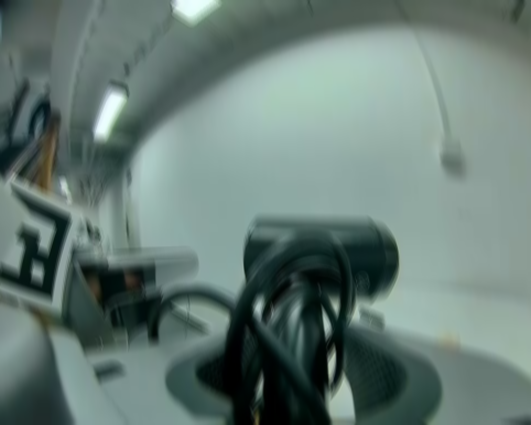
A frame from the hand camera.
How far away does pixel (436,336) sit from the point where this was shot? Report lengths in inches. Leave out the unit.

7.7

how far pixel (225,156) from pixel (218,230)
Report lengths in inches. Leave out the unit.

19.0

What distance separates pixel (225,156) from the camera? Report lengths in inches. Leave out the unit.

43.3

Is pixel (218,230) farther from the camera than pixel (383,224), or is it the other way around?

pixel (218,230)

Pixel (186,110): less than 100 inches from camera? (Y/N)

Y

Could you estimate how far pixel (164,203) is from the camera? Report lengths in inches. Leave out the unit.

62.5

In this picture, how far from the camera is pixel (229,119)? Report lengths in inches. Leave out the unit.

43.4

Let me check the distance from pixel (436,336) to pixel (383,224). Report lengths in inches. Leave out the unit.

18.0

